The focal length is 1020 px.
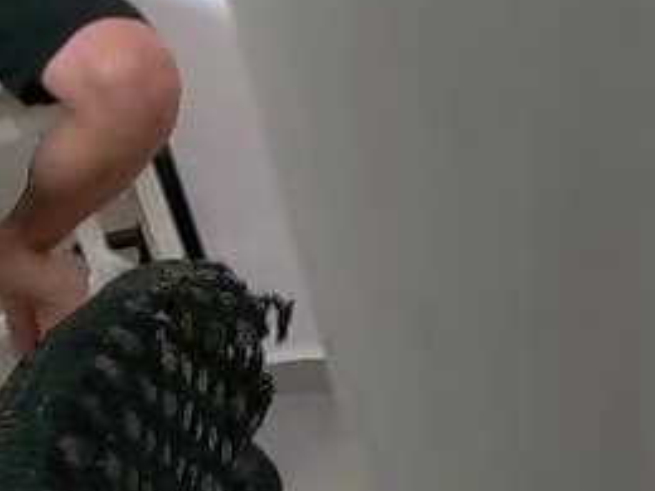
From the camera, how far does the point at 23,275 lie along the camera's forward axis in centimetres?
105.9

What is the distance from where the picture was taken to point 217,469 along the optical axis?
0.091 m

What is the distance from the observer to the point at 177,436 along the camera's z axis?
8.3 centimetres

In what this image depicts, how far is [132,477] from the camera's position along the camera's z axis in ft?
0.250

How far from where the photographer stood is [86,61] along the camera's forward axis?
3.192 feet

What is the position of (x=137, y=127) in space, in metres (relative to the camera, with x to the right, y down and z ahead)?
(-0.175, -0.111, 0.987)

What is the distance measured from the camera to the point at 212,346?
0.089m

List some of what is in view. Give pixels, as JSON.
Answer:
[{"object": "upright leg", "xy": [631, 225]}]

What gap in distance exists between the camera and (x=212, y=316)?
0.294 feet

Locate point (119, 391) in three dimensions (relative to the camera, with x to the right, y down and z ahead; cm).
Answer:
(-1.5, 1.0, 7.6)

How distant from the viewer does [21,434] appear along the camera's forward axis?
0.071 m
